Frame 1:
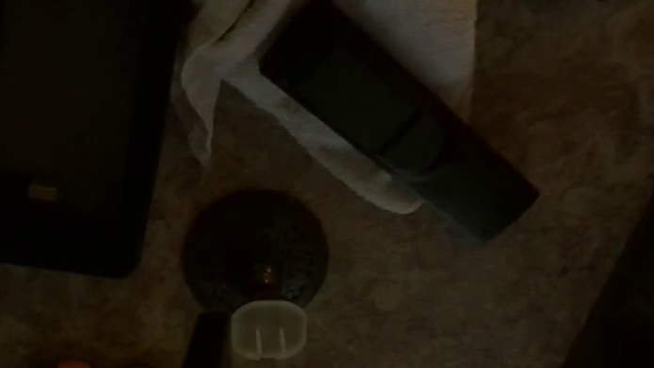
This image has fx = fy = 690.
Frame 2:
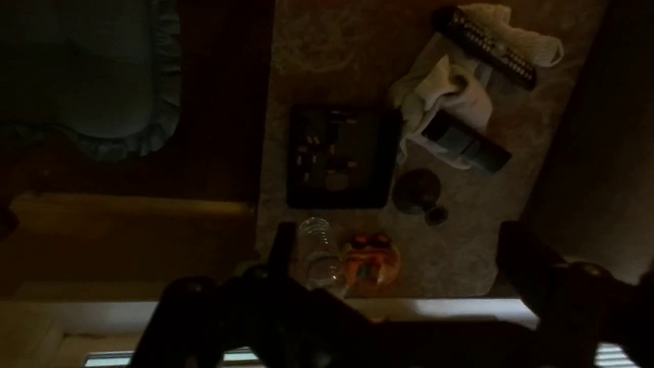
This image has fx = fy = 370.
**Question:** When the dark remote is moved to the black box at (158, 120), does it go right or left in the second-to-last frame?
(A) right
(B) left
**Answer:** (B) left

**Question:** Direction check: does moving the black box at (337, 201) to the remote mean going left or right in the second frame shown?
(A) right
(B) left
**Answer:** (A) right

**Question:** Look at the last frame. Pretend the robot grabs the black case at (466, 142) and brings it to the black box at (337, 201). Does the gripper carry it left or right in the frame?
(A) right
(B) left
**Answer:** (B) left

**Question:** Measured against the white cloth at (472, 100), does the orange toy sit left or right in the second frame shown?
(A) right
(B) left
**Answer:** (B) left

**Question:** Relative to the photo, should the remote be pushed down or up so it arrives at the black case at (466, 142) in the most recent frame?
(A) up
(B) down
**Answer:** (B) down

